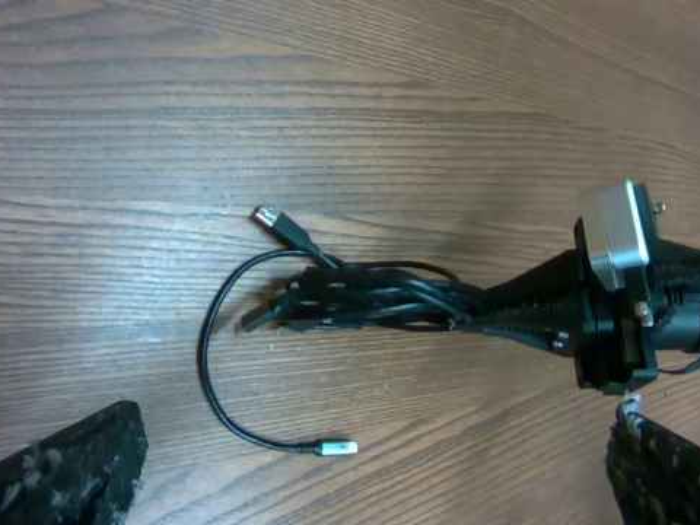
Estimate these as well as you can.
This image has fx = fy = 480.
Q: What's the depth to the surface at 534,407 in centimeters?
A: 44.5 cm
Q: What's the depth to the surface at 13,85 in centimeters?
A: 27.0 cm
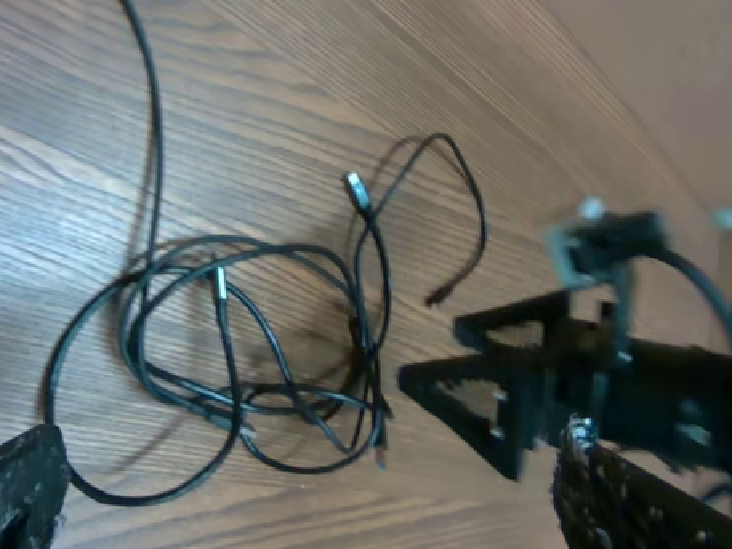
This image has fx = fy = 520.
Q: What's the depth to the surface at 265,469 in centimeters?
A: 35.1 cm
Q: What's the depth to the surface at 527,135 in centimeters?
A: 57.3 cm
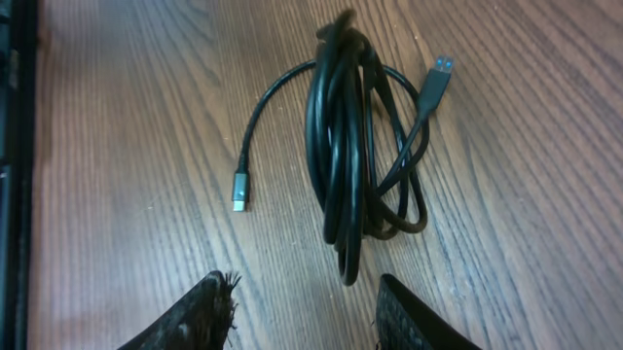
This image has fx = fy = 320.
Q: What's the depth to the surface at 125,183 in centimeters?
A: 27.1 cm
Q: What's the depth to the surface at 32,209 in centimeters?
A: 28.9 cm
